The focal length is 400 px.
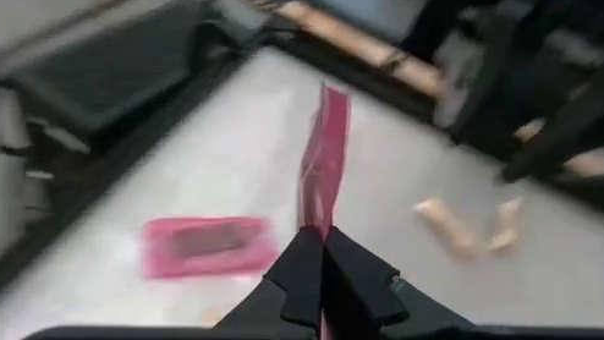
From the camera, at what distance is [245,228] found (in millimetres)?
371

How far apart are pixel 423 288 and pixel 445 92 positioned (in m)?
0.363

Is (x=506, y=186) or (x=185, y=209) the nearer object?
(x=185, y=209)

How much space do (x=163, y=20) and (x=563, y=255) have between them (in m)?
1.013

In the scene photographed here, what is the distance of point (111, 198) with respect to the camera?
0.347 metres

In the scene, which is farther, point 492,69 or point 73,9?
point 73,9

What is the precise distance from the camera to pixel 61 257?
29.9cm

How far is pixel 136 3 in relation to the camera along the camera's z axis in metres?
2.136

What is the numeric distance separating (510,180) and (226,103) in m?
0.346

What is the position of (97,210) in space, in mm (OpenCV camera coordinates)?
(-178, 36, 334)

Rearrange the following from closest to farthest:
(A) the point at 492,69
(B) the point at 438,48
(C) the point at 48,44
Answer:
(A) the point at 492,69 → (B) the point at 438,48 → (C) the point at 48,44

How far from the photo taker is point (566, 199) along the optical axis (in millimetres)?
582

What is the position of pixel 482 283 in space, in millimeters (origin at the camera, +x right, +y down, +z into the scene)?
(191, 120, 424)

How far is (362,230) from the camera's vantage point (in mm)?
420

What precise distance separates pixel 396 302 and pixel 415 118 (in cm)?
56.0

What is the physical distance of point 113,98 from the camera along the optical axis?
79.9cm

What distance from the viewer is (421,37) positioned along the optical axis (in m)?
1.190

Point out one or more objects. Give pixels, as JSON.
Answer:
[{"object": "pink packet", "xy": [318, 218]}]
